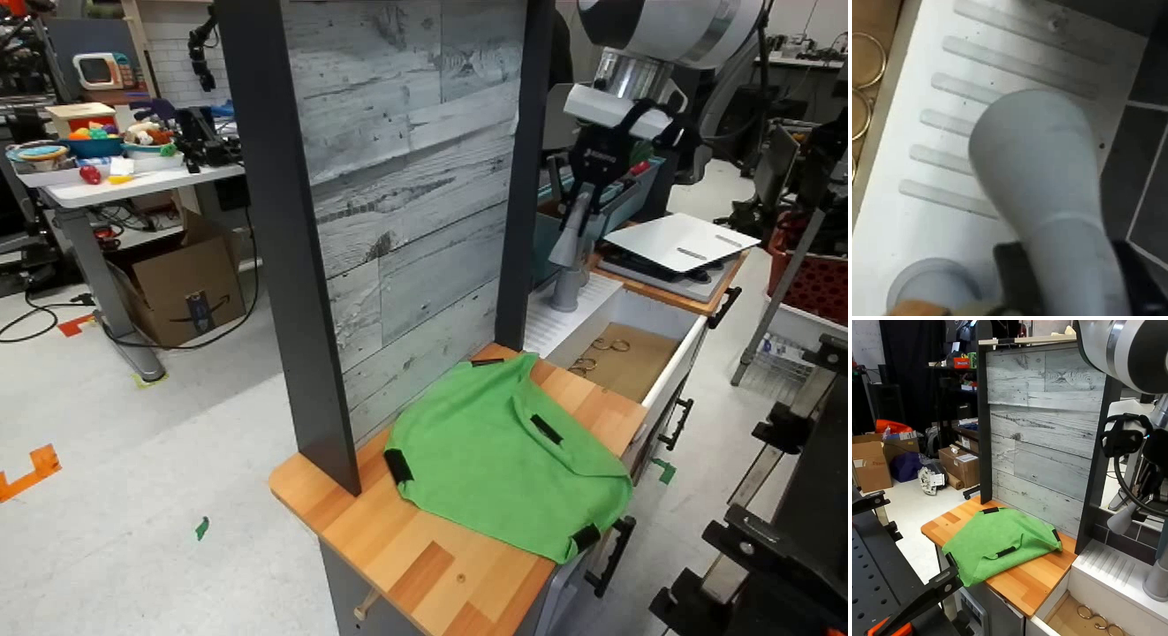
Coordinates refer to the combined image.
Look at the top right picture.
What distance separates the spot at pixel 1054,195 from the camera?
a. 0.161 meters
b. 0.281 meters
a.
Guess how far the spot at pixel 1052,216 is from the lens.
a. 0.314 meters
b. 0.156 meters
b.
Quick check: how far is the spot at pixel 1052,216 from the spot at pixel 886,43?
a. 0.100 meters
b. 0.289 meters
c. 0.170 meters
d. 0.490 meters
b.
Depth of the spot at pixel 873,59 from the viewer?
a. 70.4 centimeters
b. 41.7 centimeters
b.
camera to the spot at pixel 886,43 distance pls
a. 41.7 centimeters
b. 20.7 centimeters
a.
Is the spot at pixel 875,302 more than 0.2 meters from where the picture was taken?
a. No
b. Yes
b.
